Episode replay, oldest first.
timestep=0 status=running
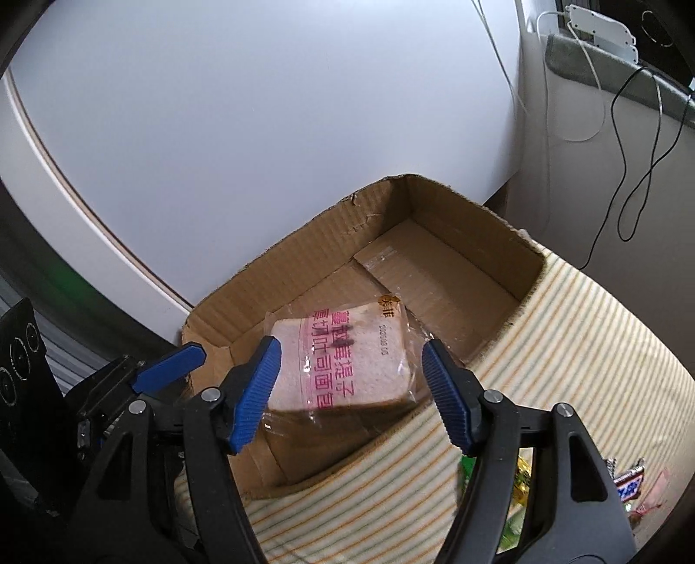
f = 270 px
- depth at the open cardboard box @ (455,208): 22 cm
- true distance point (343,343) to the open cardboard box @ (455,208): 15 cm
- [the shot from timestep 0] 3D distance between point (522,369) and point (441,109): 29 cm
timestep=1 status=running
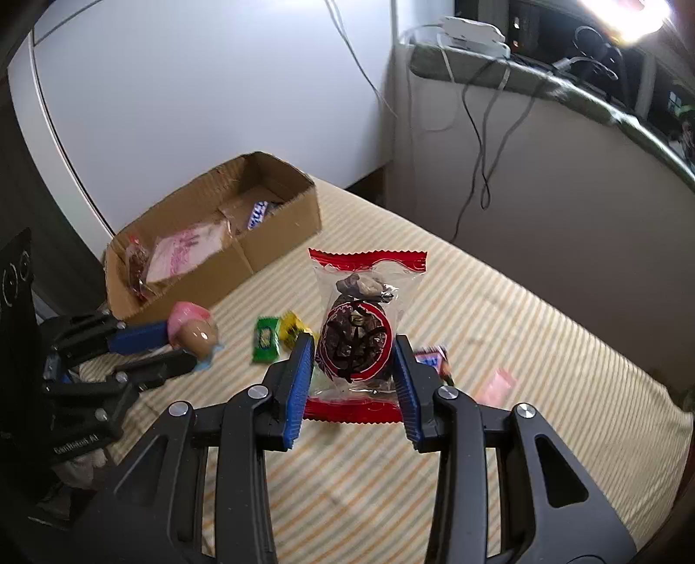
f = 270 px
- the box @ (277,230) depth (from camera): 26 cm
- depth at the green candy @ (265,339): 23 cm
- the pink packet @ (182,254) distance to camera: 25 cm
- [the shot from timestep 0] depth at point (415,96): 23 cm
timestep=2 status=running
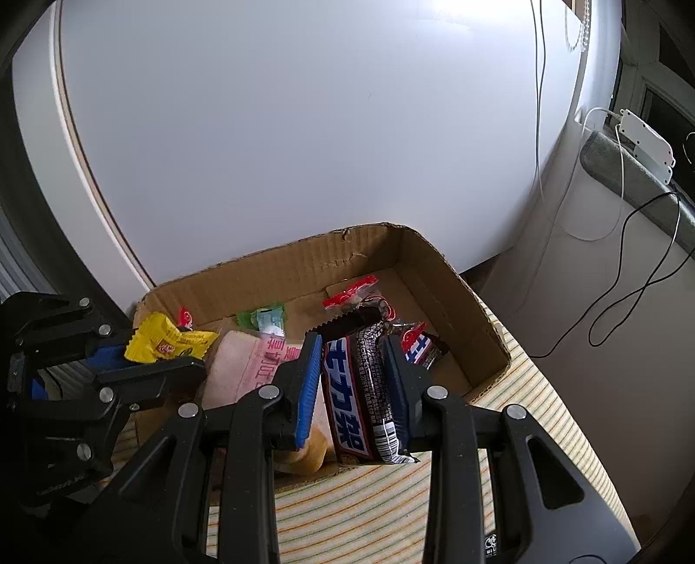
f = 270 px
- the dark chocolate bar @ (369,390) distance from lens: 10 cm
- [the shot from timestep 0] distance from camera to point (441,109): 26 cm
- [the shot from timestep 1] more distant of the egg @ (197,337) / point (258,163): point (258,163)
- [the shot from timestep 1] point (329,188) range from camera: 37 cm
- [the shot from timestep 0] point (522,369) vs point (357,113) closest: point (522,369)
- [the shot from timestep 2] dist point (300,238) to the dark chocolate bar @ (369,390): 17 cm
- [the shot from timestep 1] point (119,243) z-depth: 27 cm
